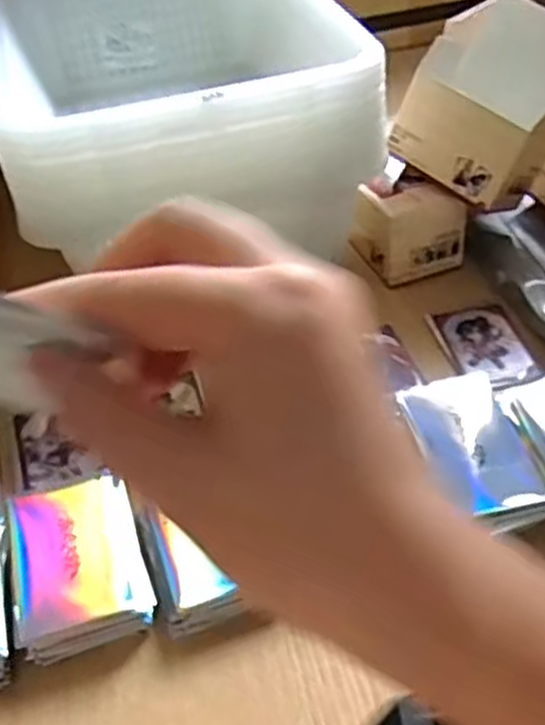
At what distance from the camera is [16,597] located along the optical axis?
1.384ft

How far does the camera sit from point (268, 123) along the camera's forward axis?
52.5cm

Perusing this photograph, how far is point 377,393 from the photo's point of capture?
17.5 centimetres

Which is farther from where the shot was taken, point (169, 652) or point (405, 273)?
point (405, 273)

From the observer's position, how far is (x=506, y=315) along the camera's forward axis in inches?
23.39

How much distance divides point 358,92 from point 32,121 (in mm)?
208

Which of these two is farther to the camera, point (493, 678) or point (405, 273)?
point (405, 273)

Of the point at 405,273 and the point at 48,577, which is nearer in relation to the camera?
the point at 48,577

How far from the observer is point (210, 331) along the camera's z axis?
178 mm

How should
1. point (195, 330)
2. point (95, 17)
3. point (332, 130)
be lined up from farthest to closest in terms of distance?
point (95, 17)
point (332, 130)
point (195, 330)

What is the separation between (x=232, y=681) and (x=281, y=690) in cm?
2.6

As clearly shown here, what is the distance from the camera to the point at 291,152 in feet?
1.800

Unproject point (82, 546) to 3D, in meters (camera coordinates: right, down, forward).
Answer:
(-0.104, 0.101, 0.437)

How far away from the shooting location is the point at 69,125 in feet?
1.675

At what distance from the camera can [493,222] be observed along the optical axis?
648mm

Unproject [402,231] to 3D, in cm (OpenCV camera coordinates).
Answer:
(10.0, -10.0, 62.0)

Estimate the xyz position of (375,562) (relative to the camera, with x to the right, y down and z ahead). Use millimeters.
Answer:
(24, 46, 180)

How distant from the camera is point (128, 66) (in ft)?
2.687

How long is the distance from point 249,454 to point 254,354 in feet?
0.073

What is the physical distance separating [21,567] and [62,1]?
551 mm

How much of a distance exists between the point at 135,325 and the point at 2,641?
0.292 metres

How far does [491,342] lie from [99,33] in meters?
0.489

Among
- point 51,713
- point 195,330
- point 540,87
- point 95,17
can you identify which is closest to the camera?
point 195,330
